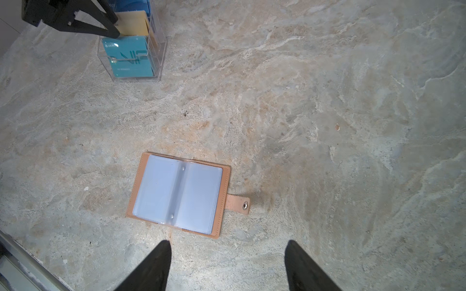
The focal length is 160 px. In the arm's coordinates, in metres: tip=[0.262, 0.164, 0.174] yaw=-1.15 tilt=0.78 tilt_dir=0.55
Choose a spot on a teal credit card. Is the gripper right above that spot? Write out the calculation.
Teal credit card: pixel (127, 51)
Where the gripper would land: (236, 226)
Offset right in the picture ≈ -0.195 m
Offset up in the picture ≈ 0.292 m
Picture right, in the arm's axes = (cos(yaw), sin(yaw)) = (cos(-1.15), sin(-1.15)) = (0.408, -0.913)
Picture up, in the arm's axes = (-sin(yaw), cos(yaw)) = (0.913, 0.408)
Move = offset right × picture right + offset up × picture up = -0.195 × (0.408, -0.913) + 0.292 × (0.913, 0.408) = (0.187, 0.297) m
Goal = tip + move = (0.262, 0.164) + (0.187, 0.297) = (0.449, 0.461) m
Distance to move = √(0.187² + 0.297²) = 0.351 m
Lined up (within 0.02 m)? 0.351 ≥ 0.02, so no
